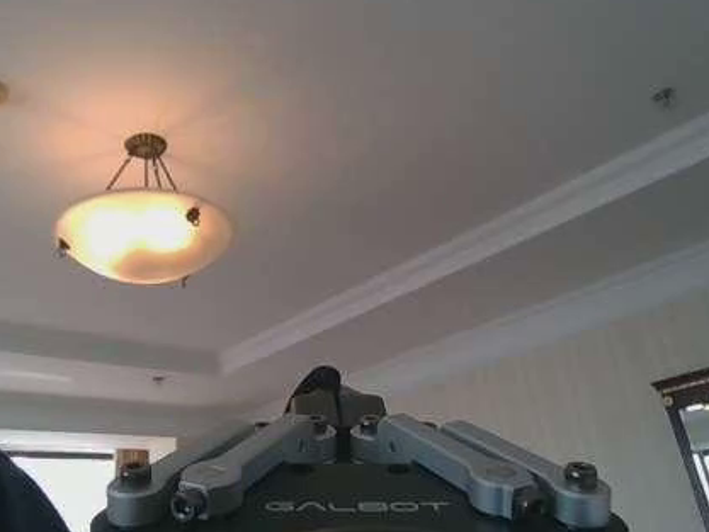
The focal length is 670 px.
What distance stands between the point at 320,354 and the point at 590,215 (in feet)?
6.598

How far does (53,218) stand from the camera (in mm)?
2531

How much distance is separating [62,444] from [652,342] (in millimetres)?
4009

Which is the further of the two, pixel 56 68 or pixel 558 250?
pixel 558 250

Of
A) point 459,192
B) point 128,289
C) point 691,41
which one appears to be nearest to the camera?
point 691,41

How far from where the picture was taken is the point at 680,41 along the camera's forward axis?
218.2 cm

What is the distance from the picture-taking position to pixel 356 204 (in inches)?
111.78

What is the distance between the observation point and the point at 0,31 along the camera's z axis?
1.659 meters

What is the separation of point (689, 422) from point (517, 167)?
1.632 metres

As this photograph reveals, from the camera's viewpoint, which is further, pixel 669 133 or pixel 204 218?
pixel 669 133

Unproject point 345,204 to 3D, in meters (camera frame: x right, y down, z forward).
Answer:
(-0.039, -0.259, 2.824)

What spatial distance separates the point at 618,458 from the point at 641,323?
2.347 ft

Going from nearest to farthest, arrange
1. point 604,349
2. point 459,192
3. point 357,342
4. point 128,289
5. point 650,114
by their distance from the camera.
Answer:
point 650,114, point 459,192, point 128,289, point 604,349, point 357,342

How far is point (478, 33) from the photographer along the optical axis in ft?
6.562

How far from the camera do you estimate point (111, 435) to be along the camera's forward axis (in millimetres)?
4818

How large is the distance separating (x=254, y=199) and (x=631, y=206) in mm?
1624

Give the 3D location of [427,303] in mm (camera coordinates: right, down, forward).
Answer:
(399, 207, 3752)

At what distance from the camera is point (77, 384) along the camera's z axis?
168.60 inches

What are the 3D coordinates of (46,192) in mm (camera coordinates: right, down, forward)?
(-1133, -269, 2365)

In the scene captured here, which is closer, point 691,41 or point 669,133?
point 691,41

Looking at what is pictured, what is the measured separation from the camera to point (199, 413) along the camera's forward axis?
5293mm

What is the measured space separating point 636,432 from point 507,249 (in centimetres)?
125.5

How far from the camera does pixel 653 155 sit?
9.025ft
